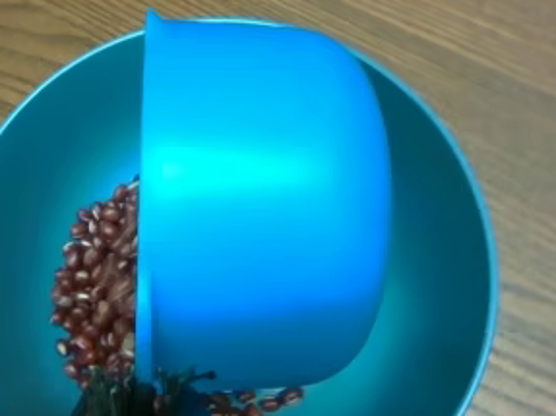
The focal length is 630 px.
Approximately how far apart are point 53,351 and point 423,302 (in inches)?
5.19

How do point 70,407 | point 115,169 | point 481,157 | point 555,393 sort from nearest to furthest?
1. point 70,407
2. point 115,169
3. point 555,393
4. point 481,157

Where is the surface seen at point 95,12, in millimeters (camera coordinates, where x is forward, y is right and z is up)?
(343, -104, 112)

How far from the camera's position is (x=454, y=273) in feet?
0.698

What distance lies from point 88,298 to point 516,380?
0.594ft

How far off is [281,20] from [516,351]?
197mm

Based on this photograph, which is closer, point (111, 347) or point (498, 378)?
point (111, 347)

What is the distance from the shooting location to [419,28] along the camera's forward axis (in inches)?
13.67

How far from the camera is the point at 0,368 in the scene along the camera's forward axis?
0.191 metres

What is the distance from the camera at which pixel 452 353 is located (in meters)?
0.200

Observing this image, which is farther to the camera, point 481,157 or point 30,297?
point 481,157

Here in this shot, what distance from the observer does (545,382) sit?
287mm

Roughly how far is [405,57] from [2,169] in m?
0.219

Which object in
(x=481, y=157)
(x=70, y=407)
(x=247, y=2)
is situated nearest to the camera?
(x=70, y=407)

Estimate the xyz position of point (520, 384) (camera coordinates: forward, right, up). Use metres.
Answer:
(0.286, 0.098, -0.073)

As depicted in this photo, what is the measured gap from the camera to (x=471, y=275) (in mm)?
202

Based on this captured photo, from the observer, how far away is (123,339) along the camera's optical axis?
224mm

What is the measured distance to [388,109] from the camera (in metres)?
0.221

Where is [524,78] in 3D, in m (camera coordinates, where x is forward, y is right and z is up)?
(0.338, 0.120, 0.065)

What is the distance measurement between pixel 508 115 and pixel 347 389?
0.551 feet

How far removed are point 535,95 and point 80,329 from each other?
9.73 inches

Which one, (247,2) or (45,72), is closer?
(45,72)

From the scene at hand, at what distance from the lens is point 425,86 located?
1.098ft
